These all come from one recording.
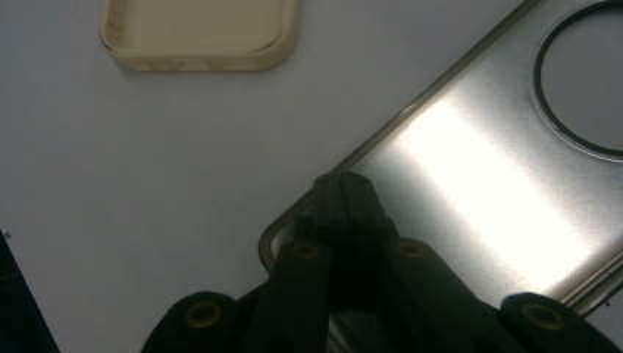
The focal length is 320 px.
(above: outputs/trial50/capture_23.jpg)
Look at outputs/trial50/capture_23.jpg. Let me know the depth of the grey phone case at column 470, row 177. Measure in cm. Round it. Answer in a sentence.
Judging by eye, the grey phone case at column 470, row 177 is 11 cm from the camera.
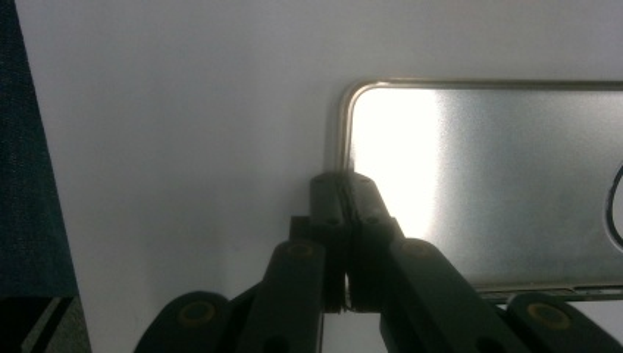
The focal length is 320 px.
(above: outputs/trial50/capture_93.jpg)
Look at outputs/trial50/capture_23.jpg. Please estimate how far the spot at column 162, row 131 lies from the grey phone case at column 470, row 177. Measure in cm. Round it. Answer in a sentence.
The real-world distance between the spot at column 162, row 131 and the grey phone case at column 470, row 177 is approximately 12 cm.
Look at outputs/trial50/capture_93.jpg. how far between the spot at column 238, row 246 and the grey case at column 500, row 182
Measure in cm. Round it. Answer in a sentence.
The distance of the spot at column 238, row 246 from the grey case at column 500, row 182 is about 10 cm.
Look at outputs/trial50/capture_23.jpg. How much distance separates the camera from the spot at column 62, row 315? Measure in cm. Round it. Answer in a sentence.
Seen from the camera, the spot at column 62, row 315 lies at a depth of 12 cm.
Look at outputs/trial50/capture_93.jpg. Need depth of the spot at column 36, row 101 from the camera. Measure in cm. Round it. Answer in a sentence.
The depth of the spot at column 36, row 101 is 9 cm.
